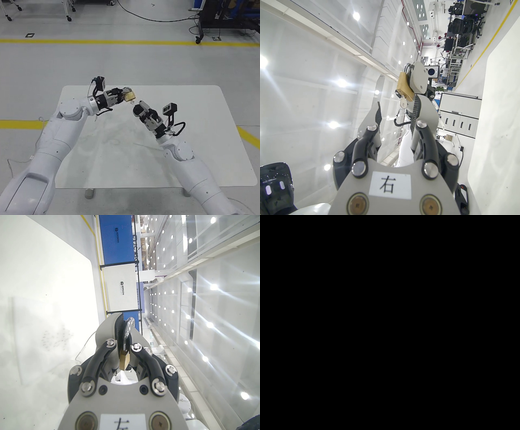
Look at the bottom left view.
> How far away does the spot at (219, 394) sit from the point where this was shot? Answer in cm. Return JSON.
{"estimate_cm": 460.5}
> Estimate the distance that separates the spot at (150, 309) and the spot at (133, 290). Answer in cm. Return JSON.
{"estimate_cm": 696.0}
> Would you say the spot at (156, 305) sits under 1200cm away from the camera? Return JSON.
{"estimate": true}
